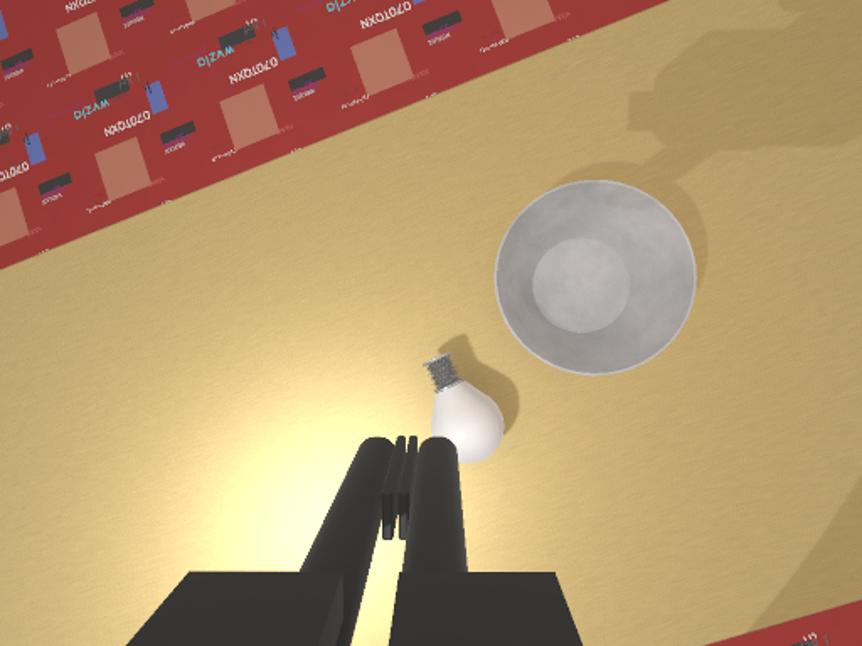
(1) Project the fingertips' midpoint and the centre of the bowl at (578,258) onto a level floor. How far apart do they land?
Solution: Roughly 126 mm
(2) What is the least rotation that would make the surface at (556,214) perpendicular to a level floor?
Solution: Roughly 30°
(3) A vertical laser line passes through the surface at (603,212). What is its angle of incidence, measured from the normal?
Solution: Roughly 59°
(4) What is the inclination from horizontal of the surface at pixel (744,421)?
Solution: Roughly 0°
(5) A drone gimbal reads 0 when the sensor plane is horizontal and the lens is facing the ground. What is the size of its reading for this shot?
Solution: Roughly 7°
